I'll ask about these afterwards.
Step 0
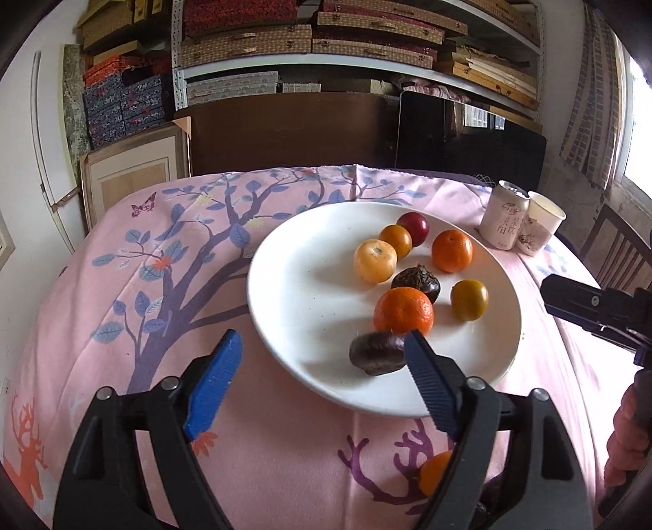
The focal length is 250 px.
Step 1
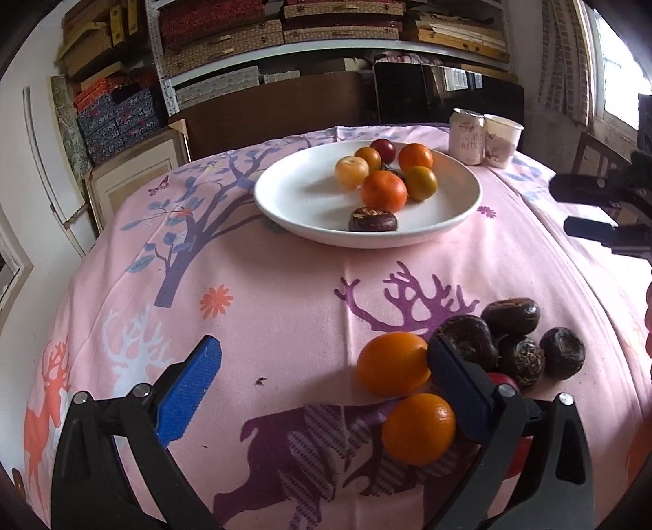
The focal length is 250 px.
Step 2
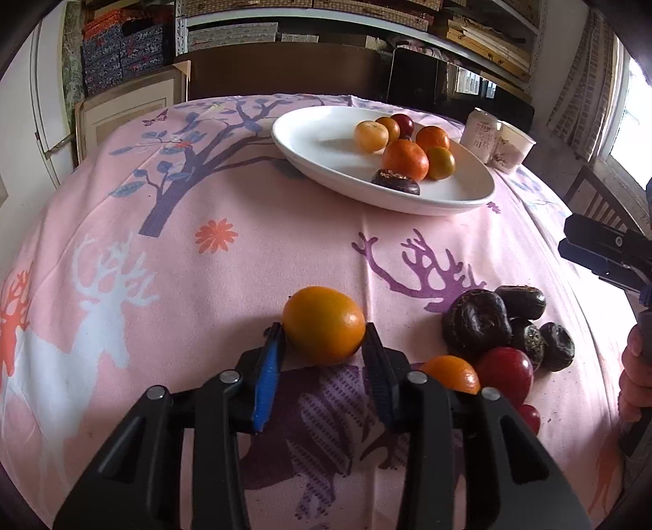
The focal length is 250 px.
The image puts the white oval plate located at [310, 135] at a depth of 274 mm.
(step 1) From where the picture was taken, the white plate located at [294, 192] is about 295 mm away.
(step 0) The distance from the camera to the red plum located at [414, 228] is 265 mm.
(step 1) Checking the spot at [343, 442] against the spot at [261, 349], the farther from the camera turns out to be the spot at [261, 349].
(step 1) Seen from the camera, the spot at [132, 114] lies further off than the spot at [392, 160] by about 481 mm.
